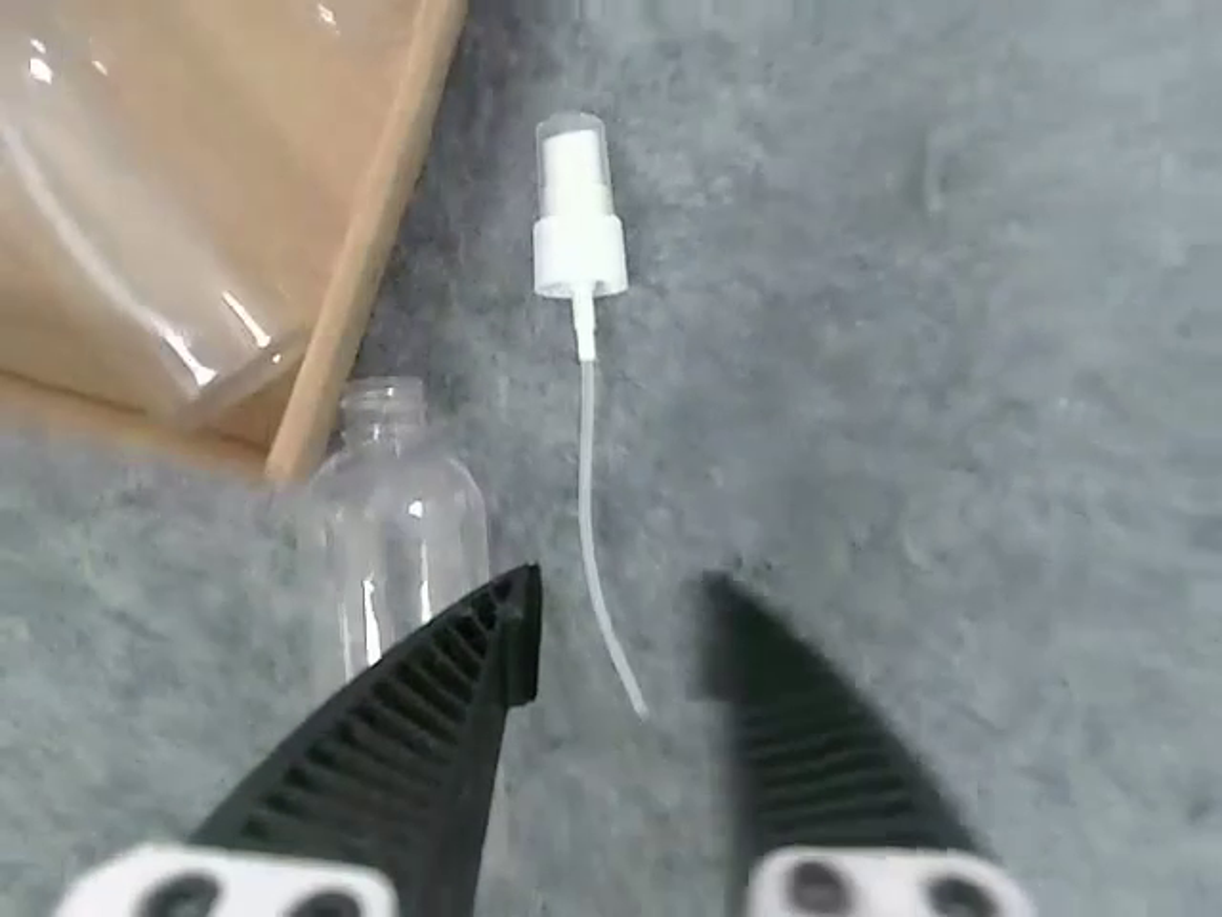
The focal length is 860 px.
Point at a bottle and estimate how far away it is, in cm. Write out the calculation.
Location: (401, 533)
Edges: (314, 539), (486, 535)
Size in pixels = √((486 - 314)² + (539 - 535)²) = 172 px
True size ≈ 4.3 cm
Depth = focal length × true size / size in pixels = 860 × 4.3 / 172 = 21.5 cm
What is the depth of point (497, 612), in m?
0.120
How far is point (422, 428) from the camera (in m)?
0.223
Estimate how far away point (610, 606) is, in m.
0.234
